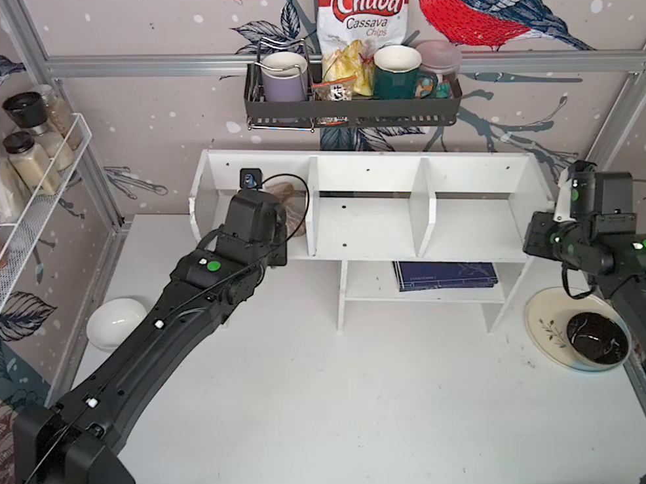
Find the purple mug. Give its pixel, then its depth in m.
(283, 73), 0.816 m
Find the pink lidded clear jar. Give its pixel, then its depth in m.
(442, 57), 0.863 m
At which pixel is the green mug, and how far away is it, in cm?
(396, 71), 80.8 cm
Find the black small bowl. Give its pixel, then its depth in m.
(589, 336), 0.962 m
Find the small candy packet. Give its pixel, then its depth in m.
(341, 92), 0.859 m
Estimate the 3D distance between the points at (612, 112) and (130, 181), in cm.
113.8
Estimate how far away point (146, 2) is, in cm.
88.7
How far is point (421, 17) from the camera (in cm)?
92.4
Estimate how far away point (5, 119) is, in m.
0.79
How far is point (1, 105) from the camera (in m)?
0.79
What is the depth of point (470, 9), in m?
0.91
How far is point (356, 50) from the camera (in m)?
0.83
